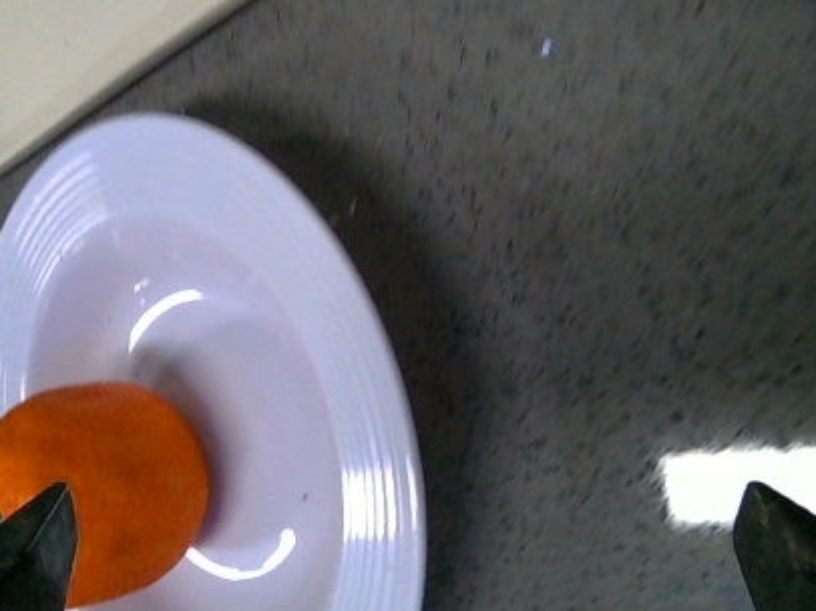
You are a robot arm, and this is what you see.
Approach-axis distance from fingertips to the orange, please.
(A) 126 millimeters (B) 66 millimeters
A
need to line the fingers up with the orange, which way, left or right?
(A) right (B) left
B
How much lateral travel brings the tool tip in line with the plate at (x=163, y=262)?
(A) right 64 millimeters (B) left 64 millimeters
B
Forward gap along the approach axis between gripper tips and the plate at (x=163, y=262)?
(A) 465 millimeters (B) 753 millimeters (C) 177 millimeters (D) 287 millimeters
C
